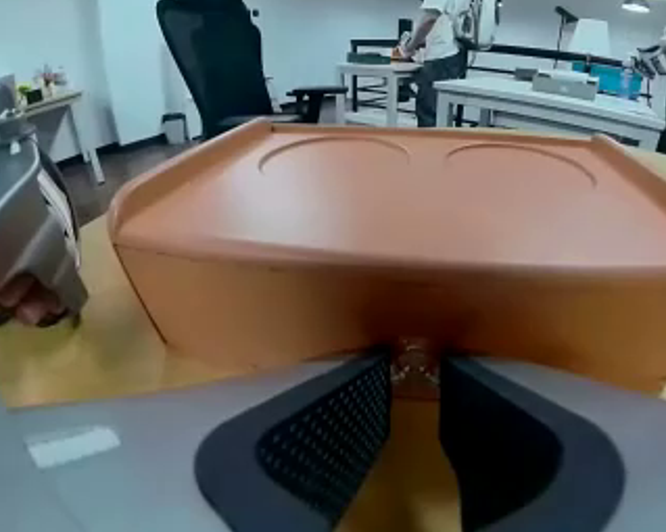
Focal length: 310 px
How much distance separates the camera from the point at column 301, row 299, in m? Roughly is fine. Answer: approximately 0.11 m
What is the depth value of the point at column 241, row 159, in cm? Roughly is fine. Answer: approximately 16 cm
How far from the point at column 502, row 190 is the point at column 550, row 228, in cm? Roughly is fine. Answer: approximately 3 cm
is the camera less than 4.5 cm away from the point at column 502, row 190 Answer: no
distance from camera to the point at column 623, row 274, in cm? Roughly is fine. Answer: approximately 8 cm
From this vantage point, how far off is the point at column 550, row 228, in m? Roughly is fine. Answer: approximately 0.09 m
